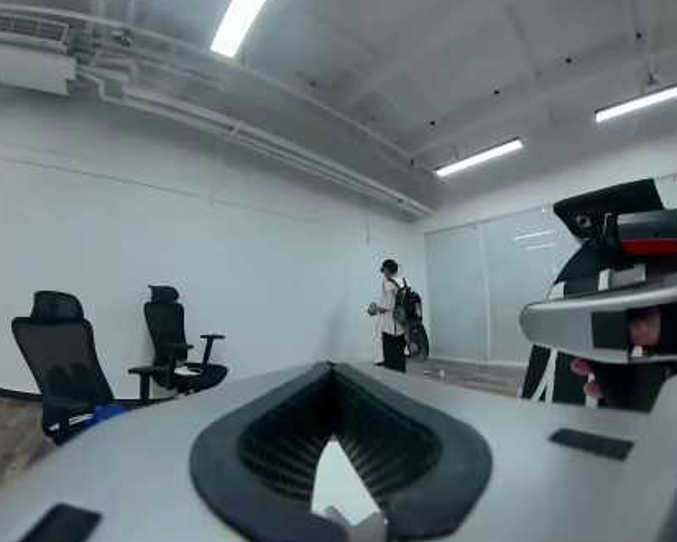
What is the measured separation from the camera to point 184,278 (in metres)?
2.157

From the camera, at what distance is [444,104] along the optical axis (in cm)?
299.2

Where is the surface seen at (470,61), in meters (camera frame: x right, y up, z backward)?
(1.666, 2.536, -2.223)

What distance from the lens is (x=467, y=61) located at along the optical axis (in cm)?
223.0

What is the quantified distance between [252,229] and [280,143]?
39.46 inches

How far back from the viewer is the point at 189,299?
85.55 inches

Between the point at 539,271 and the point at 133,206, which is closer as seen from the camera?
the point at 133,206

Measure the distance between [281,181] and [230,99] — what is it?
118.3 cm

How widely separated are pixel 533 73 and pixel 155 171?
15.429 ft

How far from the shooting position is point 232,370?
2405mm

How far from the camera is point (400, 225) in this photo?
15.399 feet

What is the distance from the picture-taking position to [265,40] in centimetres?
192.2

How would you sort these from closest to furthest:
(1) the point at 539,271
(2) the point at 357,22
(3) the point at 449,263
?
(2) the point at 357,22 < (1) the point at 539,271 < (3) the point at 449,263

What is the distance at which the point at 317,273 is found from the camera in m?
3.250

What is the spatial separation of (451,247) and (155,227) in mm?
4441

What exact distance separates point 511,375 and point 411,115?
4048mm

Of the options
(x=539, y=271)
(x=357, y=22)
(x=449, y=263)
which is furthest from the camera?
(x=449, y=263)

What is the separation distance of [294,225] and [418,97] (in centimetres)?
250.3

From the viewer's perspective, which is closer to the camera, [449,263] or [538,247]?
[538,247]

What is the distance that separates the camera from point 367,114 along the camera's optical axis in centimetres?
325.0

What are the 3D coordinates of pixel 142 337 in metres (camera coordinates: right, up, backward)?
(-1.741, -0.633, -1.843)

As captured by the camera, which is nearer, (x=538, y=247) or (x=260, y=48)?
(x=260, y=48)

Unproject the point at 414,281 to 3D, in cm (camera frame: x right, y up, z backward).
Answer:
(143.8, -21.3, -457.6)
